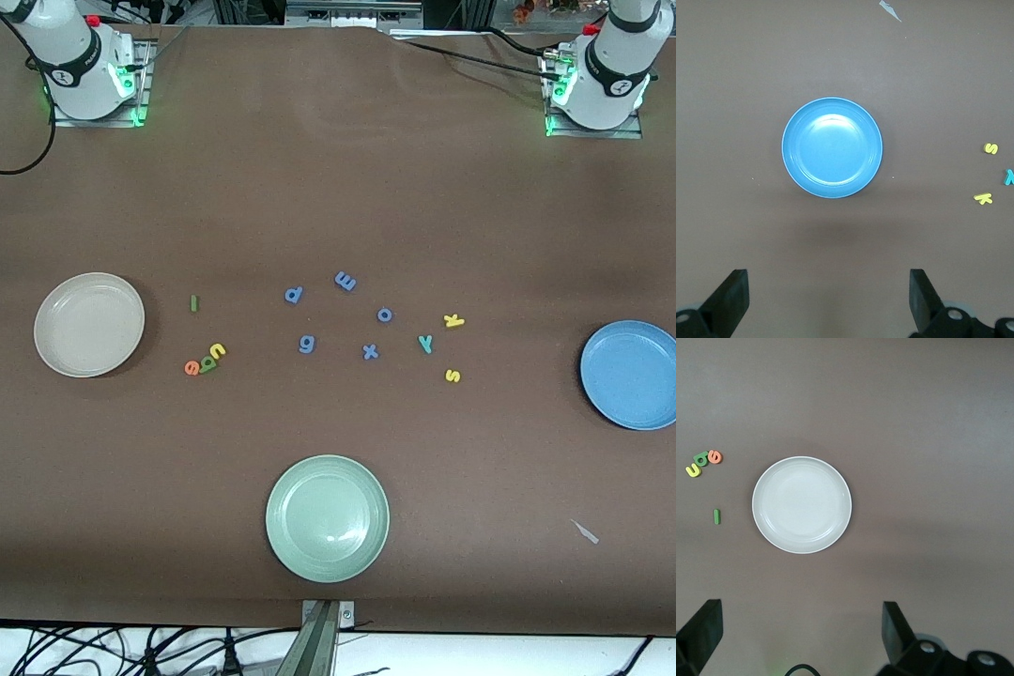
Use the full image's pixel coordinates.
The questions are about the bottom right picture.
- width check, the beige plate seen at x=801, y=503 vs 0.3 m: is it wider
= No
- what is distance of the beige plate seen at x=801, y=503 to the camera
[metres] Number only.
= 0.565
